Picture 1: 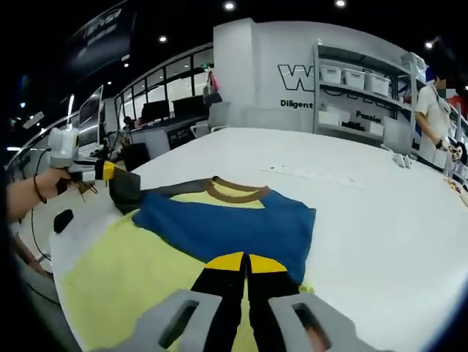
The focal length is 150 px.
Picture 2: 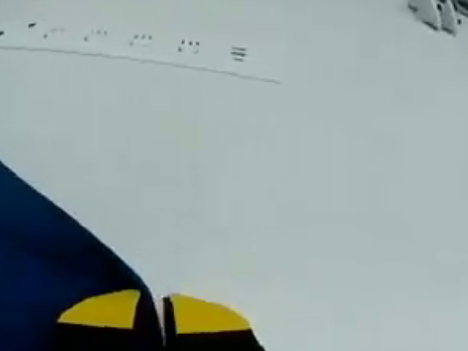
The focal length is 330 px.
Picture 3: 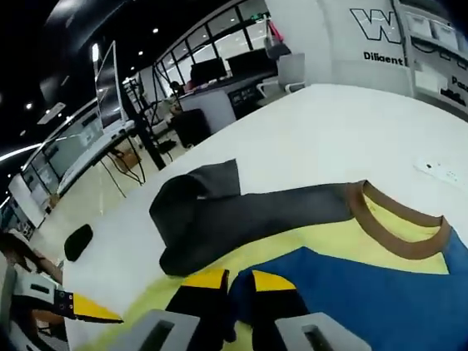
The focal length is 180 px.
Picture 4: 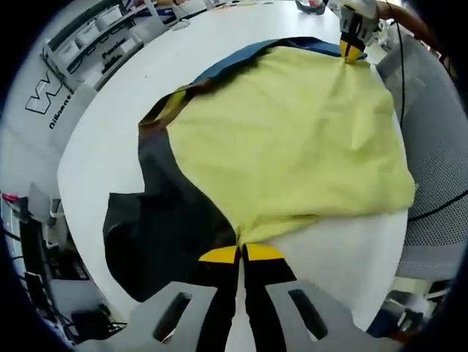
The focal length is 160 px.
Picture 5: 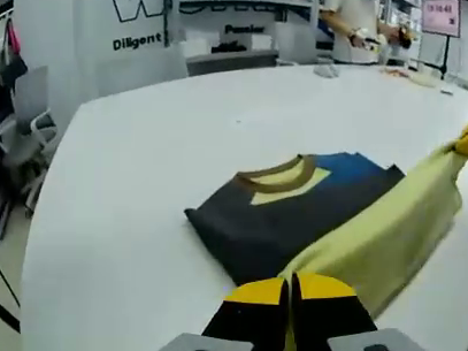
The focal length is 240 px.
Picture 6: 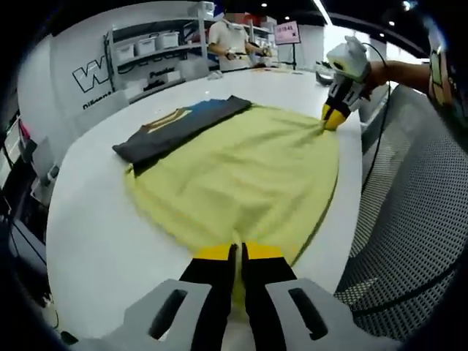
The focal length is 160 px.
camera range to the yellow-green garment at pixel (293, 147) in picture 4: 14.9 cm
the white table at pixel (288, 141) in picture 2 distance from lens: 21.4 cm
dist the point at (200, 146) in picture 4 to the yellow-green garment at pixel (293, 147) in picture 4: 10.1 cm
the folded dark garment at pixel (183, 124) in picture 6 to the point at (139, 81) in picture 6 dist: 225.3 cm
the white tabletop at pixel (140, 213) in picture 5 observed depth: 33.0 cm
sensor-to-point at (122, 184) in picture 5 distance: 39.0 cm
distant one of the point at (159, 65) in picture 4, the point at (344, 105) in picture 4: The point at (159, 65) in picture 4
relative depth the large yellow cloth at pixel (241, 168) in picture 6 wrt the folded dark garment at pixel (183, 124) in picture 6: -11.4 cm
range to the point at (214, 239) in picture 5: 26.8 cm
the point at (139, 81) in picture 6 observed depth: 162.6 cm
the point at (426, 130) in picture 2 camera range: 26.1 cm
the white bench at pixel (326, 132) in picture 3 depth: 30.5 cm
